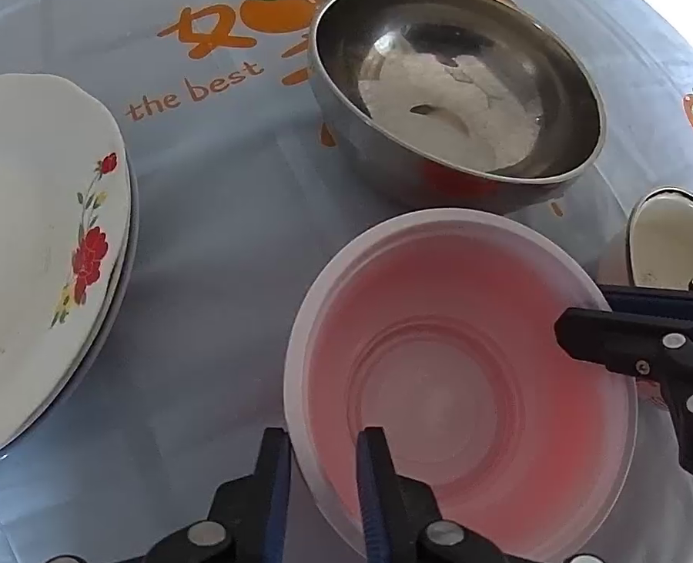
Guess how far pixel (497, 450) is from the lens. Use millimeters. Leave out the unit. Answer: 169
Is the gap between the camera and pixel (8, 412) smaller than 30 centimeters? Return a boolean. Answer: True
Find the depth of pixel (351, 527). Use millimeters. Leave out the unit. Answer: 110
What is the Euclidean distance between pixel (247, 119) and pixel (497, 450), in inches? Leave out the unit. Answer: 7
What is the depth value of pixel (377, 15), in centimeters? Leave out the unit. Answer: 20
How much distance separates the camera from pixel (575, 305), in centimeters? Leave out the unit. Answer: 15
